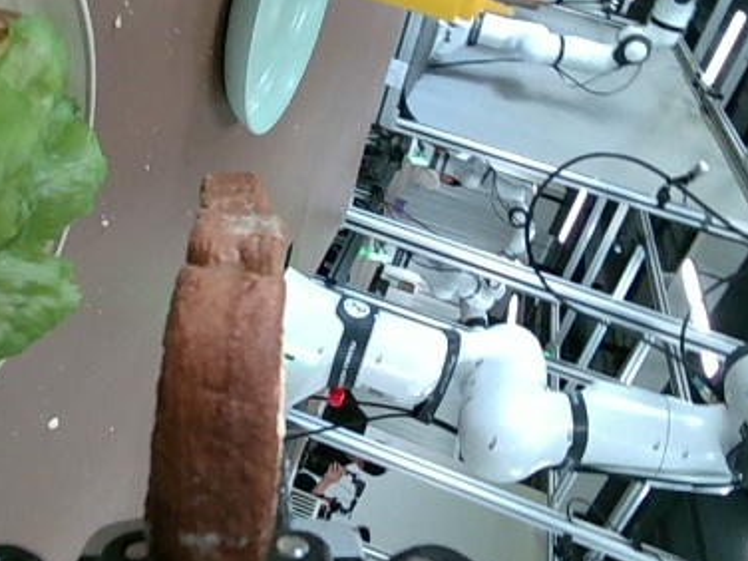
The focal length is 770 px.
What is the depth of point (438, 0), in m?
0.649
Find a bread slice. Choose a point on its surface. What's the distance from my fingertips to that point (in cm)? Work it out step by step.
Where the fingertips would meet: at (234, 487), depth ≈ 16.4 cm
Bread slice: at (217, 434), depth ≈ 10.7 cm
Ahead = object depth - fingertip depth = 10.7 - 16.4 = -5.7 cm
Right of the fingertips ≈ 0.1 cm
Down from the fingertips ≈ -2.9 cm
Distance = sqrt(ahead^2 + right^2 + down^2) = sqrt((-5.7)^2 + 0.1^2 + (-2.9)^2) = 6.4 cm
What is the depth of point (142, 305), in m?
0.543
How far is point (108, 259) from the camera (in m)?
0.452
